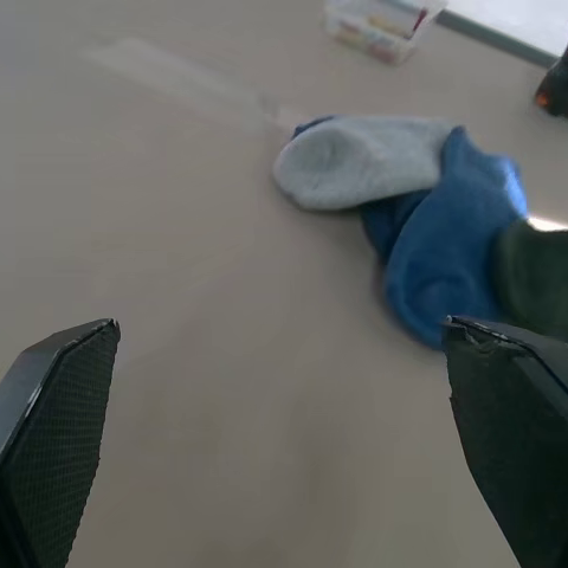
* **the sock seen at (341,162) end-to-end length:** 3.8 inches.
